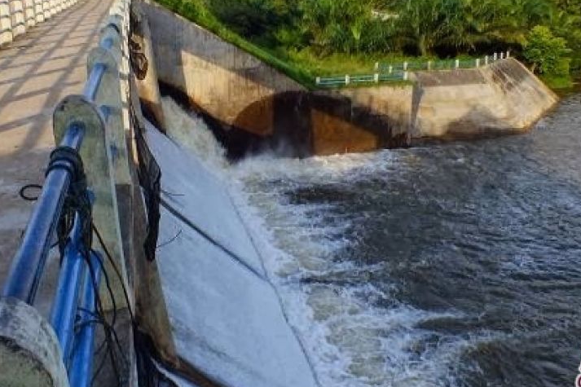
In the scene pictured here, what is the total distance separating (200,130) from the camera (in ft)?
66.4

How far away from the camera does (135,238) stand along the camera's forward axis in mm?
5108

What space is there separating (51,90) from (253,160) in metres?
12.1

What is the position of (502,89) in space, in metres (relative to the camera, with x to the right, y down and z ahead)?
(9.90, -4.91, 27.60)

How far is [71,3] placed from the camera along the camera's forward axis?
27.6 metres

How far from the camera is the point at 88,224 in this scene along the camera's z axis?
253cm

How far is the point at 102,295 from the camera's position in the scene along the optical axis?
11.4 feet

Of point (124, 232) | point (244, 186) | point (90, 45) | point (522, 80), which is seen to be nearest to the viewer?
point (124, 232)

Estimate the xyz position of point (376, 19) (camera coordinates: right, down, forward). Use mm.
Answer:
(4870, -9874, 32804)

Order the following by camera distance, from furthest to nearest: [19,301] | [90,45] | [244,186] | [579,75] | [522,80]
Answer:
[579,75], [522,80], [244,186], [90,45], [19,301]

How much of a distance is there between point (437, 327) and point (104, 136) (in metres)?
10.1

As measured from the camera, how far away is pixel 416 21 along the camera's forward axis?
3084cm

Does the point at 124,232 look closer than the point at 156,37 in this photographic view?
Yes

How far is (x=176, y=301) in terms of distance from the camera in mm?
7707

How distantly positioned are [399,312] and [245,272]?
331 centimetres

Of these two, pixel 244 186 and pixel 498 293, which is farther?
pixel 244 186

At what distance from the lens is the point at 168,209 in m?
10.3

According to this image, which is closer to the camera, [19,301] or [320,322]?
[19,301]

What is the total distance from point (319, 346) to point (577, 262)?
7.88 metres

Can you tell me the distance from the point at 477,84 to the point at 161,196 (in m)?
19.5

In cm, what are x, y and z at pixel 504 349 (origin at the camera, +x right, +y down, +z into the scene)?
(401, 292, 1136)

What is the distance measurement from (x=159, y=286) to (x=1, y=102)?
4687 millimetres

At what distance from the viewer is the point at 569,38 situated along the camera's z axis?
38.7m
